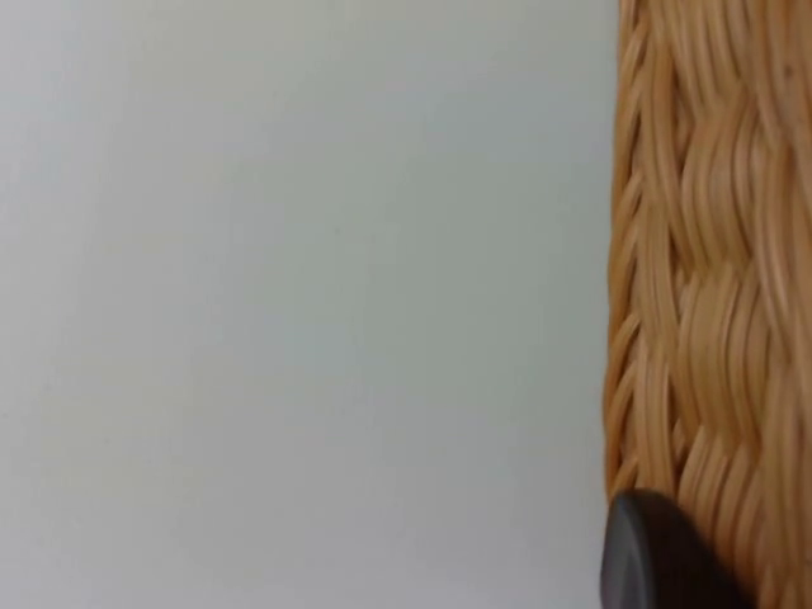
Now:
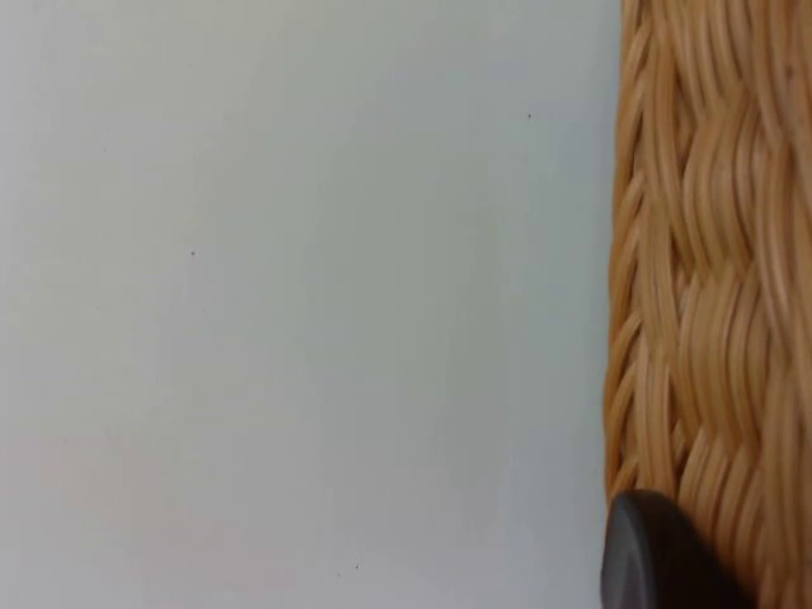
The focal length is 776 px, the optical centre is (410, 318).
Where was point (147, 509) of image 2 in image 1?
[272, 483]
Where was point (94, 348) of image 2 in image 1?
[231, 321]
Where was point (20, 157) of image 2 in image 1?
[172, 131]
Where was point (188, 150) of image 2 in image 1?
[329, 130]
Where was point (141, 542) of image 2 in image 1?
[264, 515]
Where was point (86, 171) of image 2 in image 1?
[233, 148]
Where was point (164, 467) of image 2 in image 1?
[289, 443]
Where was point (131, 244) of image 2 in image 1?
[270, 221]
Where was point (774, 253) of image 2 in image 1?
moved
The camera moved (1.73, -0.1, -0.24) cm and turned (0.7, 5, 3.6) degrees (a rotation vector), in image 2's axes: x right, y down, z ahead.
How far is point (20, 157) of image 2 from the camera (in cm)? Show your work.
Match in image 1: (172, 131)
Lens distortion: small
With the camera's turn undone = (172, 131) rotated by (-0.7, -5, -3.6) degrees = (85, 153)
Shift in x = 85 − 20 = 65 px
Pixels from centre = 85 − 410 = -325 px
Depth = (focal length × move right − pixels from centre × move ahead) / shift = (776 × 1.73 − (-325) × (-0.24)) / 65 = (1342.48 − 78) / 65 = 1264.48 / 65 = 19.5 cm
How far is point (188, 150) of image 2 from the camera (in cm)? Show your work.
Match in image 1: (329, 130)
Lens distortion: small
With the camera's turn undone = (329, 130) rotated by (-0.7, -5, -3.6) degrees = (249, 145)
Shift in x = 249 − 188 = 61 px
Pixels from centre = 249 − 410 = -161 px
Depth = (focal length × move right − pixels from centre × move ahead) / shift = (776 × 1.73 − (-161) × (-0.24)) / 61 = (1342.48 − 38.64) / 61 = 1303.84 / 61 = 21.4 cm
